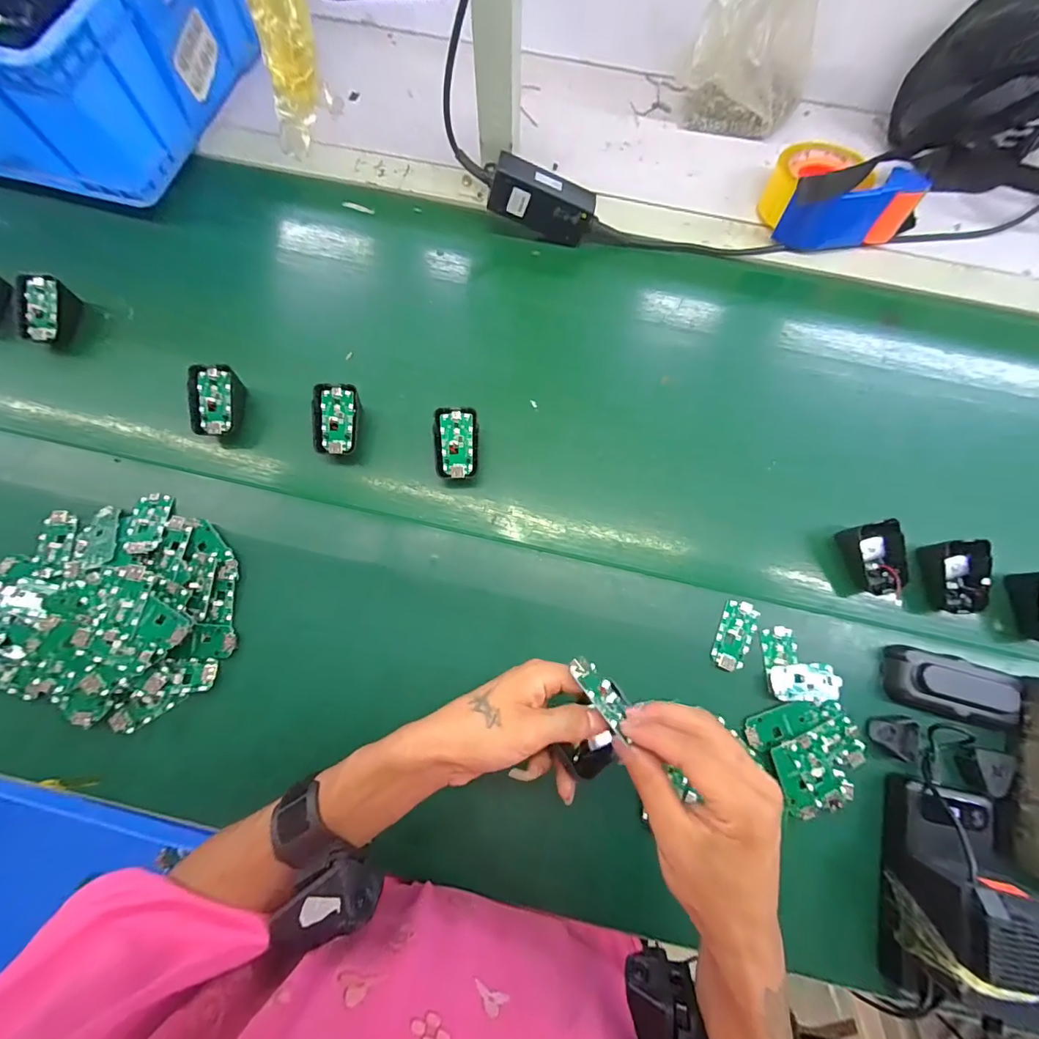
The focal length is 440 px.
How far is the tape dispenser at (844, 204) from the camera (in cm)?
51.2
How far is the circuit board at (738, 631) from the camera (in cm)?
41.1
